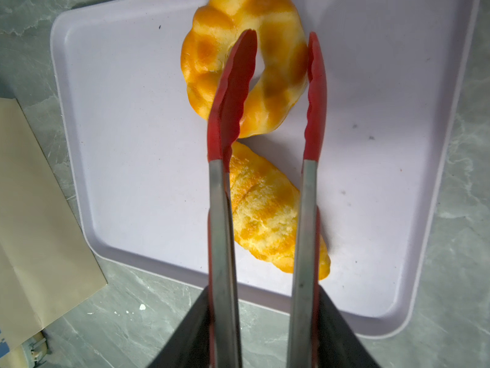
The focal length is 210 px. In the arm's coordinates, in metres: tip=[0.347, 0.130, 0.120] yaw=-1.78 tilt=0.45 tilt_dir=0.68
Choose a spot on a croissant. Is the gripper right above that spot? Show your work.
Croissant: pixel (263, 193)
Going straight down, the gripper lands at: (259, 295)
Gap right in the image ≈ -0.020 m
Gap up in the image ≈ 0.027 m
Image right, in the arm's axes = (cos(yaw), sin(yaw)) = (cos(-1.78), sin(-1.78)) = (-0.208, -0.978)
Image up, in the arm's axes = (-sin(yaw), cos(yaw)) = (0.978, -0.208)
Move = gap right × image right + gap up × image up = -0.020 × (-0.208, -0.978) + 0.027 × (0.978, -0.208) = (0.031, 0.014) m
Target = tip + move = (0.347, 0.130) + (0.031, 0.014) = (0.378, 0.144) m
Length of the move = √(0.031² + 0.014²) = 0.034 m
Lined up (within 0.02 m)? 0.034 ≥ 0.02, so no
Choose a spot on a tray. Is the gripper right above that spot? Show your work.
Tray: pixel (396, 46)
Going straight down, the gripper lands at: (259, 295)
Gap right in the image ≈ 0.063 m
Gap up in the image ≈ 0.124 m
Image right, in the arm's axes = (cos(yaw), sin(yaw)) = (cos(-1.78), sin(-1.78)) = (-0.208, -0.978)
Image up, in the arm's axes = (-sin(yaw), cos(yaw)) = (0.978, -0.208)
Move = gap right × image right + gap up × image up = 0.063 × (-0.208, -0.978) + 0.124 × (0.978, -0.208) = (0.108, -0.087) m
Target = tip + move = (0.347, 0.130) + (0.108, -0.087) = (0.455, 0.043) m
Length of the move = √(0.108² + (-0.087)²) = 0.139 m
Lined up (within 0.02 m)? 0.139 ≥ 0.02, so no
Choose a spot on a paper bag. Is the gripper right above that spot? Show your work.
Paper bag: pixel (26, 269)
Going straight down, the gripper lands at: (259, 295)
Gap right in the image ≈ -0.309 m
Gap up in the image ≈ -0.077 m, ignoring height (the point only appears above the landing spot because of the viewpoint)
Image right, in the arm's axes = (cos(yaw), sin(yaw)) = (cos(-1.78), sin(-1.78)) = (-0.208, -0.978)
Image up, in the arm's axes = (-sin(yaw), cos(yaw)) = (0.978, -0.208)
Move = gap right × image right + gap up × image up = -0.309 × (-0.208, -0.978) + (-0.077) × (0.978, -0.208) = (-0.011, 0.318) m
Target = tip + move = (0.347, 0.130) + (-0.011, 0.318) = (0.336, 0.448) m
Length of the move = √((-0.011)² + 0.318²) = 0.318 m
Lined up (within 0.02 m)? 0.318 ≥ 0.02, so no
